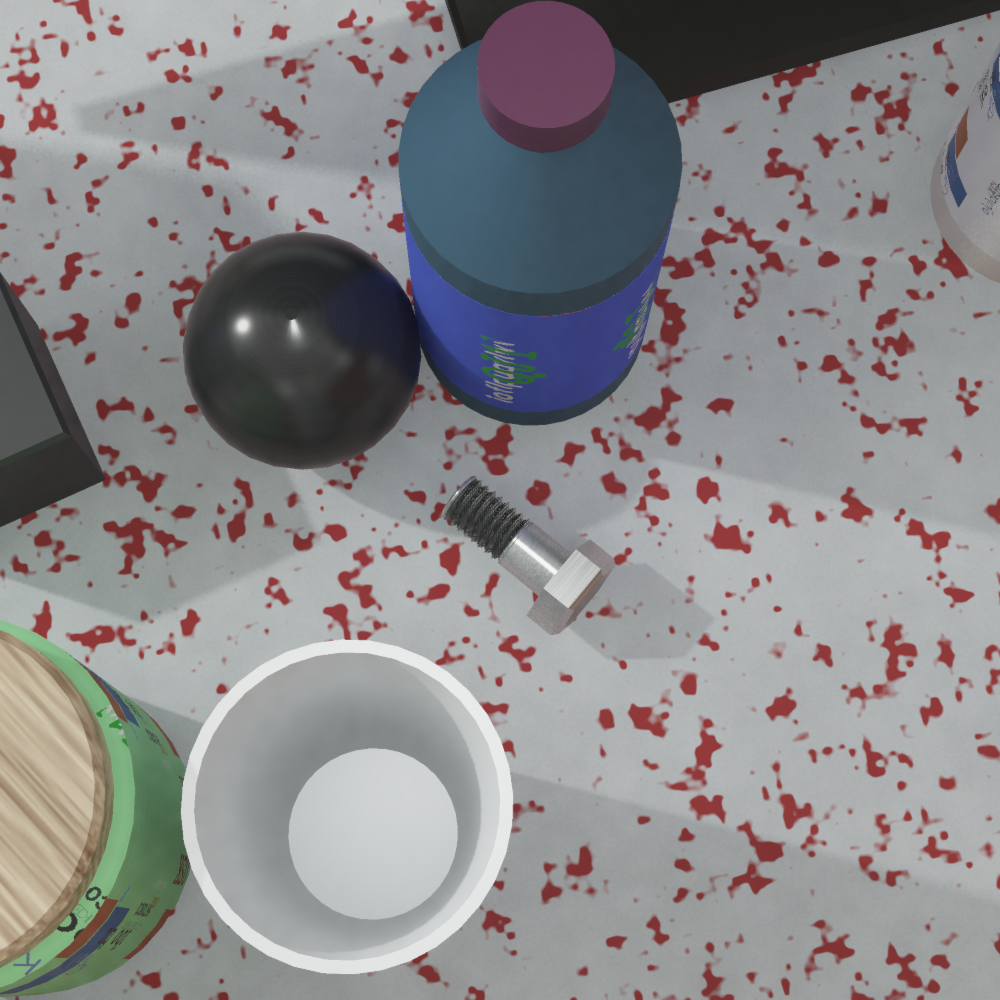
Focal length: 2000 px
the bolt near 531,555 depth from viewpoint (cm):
56.5
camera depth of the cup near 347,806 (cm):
56.5
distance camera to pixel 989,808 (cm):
57.0
